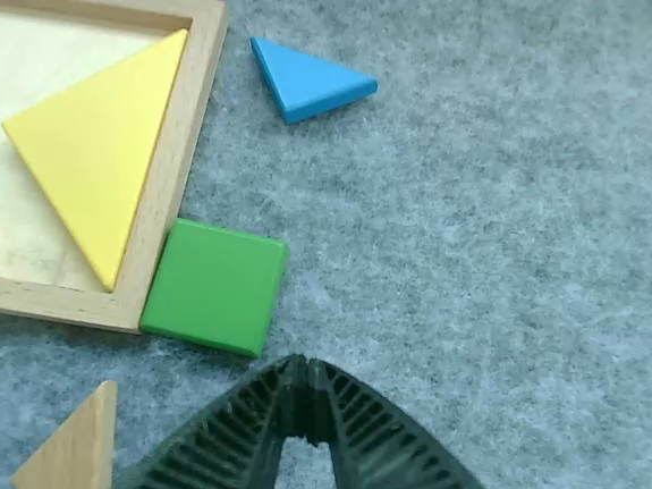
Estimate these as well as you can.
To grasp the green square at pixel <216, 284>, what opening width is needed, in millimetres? Roughly 36 mm.
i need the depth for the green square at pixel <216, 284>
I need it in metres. The camera is 0.151 m from the green square at pixel <216, 284>.
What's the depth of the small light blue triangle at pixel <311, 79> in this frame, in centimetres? It's roughly 17.5 cm from the lens.
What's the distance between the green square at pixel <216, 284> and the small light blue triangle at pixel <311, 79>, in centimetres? About 7.8 cm, straight-line.
